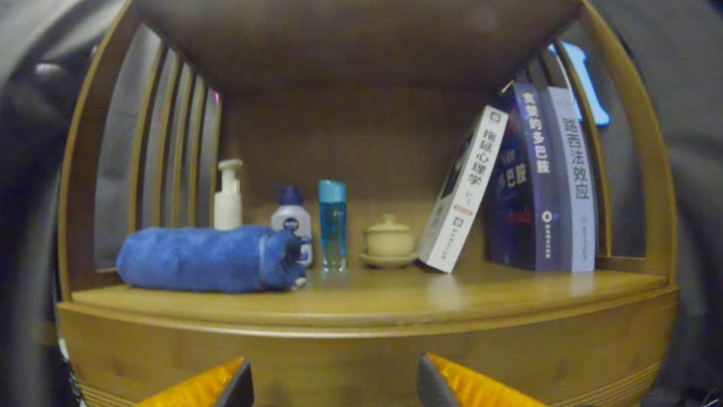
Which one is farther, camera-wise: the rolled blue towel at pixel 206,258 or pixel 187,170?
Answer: pixel 187,170
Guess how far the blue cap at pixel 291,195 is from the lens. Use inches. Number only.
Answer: 19.2
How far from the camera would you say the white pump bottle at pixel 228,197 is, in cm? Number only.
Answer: 46.6
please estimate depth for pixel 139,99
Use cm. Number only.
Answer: 58.3
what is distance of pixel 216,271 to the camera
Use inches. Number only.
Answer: 9.6
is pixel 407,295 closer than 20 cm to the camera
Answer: no
